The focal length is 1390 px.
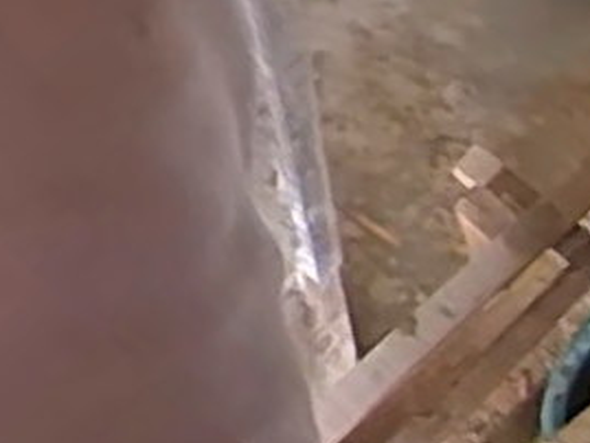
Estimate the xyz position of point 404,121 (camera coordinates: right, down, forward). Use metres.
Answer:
(0.170, -0.155, 2.163)

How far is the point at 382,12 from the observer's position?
7.298ft

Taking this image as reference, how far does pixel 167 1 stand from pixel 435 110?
1.952 metres

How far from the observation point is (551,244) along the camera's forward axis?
132.2 cm

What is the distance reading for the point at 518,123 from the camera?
206.7 cm

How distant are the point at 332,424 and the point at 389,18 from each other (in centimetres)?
104.8

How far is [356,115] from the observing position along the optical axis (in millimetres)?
2199

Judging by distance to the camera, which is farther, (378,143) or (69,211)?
(378,143)

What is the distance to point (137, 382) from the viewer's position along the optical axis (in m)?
0.218

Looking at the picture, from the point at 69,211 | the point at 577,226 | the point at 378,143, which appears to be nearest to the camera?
the point at 69,211

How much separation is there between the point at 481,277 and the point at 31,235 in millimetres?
1086

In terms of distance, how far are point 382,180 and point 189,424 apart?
1937 millimetres

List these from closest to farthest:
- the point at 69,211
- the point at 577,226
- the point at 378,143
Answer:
the point at 69,211 < the point at 577,226 < the point at 378,143

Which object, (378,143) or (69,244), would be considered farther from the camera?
(378,143)

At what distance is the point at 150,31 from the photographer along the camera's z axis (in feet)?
0.684

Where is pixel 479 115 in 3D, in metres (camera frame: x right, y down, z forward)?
(0.279, -0.161, 2.107)

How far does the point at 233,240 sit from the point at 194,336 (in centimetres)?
1.9

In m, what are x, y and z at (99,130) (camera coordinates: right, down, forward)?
(-0.028, -0.013, 0.207)

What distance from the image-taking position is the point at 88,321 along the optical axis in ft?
0.704

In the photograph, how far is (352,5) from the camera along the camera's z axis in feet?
7.373

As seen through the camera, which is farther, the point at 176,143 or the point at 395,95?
the point at 395,95

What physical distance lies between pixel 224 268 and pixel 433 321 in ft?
3.526

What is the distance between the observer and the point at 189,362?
224 mm
